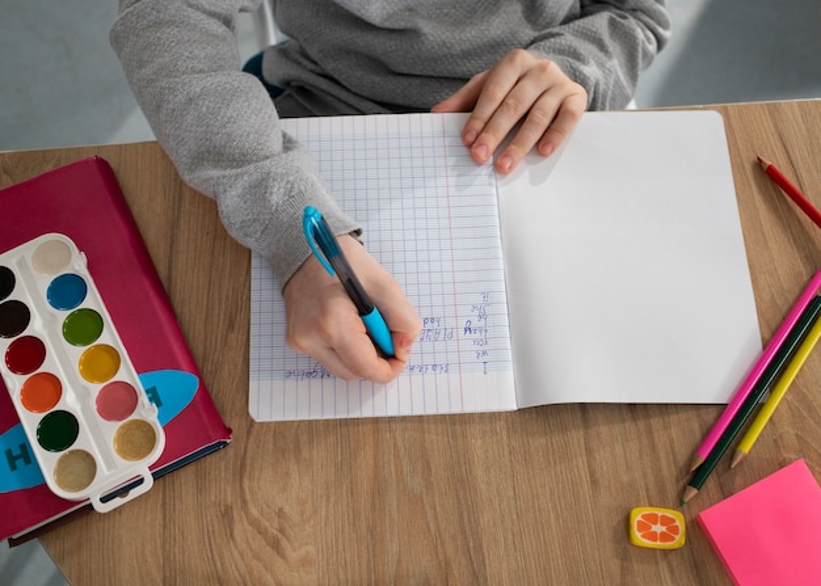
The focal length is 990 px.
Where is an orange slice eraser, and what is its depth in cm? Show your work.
Position in the image: (656, 527)
Endpoints: (630, 523), (683, 532)
Size in the image = √((683 − 630)² + (532 − 523)²) = 54 px
Actual size ≈ 3.4 cm
Distance from the camera = focal length × actual size / size in the image = 990 × 3.4 / 54 = 62.3 cm
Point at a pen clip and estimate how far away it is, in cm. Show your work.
Position in the image: (318, 235)
Endpoints: (306, 206), (332, 275)
Size in the image = √((332 − 306)² + (275 − 206)²) = 74 px
Actual size ≈ 4.4 cm
Distance from the camera = focal length × actual size / size in the image = 990 × 4.4 / 74 = 58.9 cm
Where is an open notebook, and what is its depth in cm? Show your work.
Position in the image: (533, 269)
Endpoints: (253, 289), (741, 249)
Size in the image = √((741 − 253)² + (289 − 249)²) = 490 px
Actual size ≈ 33.4 cm
Distance from the camera = focal length × actual size / size in the image = 990 × 33.4 / 490 = 67.5 cm
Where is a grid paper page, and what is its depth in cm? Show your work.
Position in the image: (425, 261)
Endpoints: (378, 416), (425, 114)
Size in the image = √((425 − 378)² + (416 − 114)²) = 306 px
Actual size ≈ 20.9 cm
Distance from the camera = focal length × actual size / size in the image = 990 × 20.9 / 306 = 67.6 cm
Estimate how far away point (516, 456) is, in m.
0.635
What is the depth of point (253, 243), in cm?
66.2
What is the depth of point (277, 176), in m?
0.659
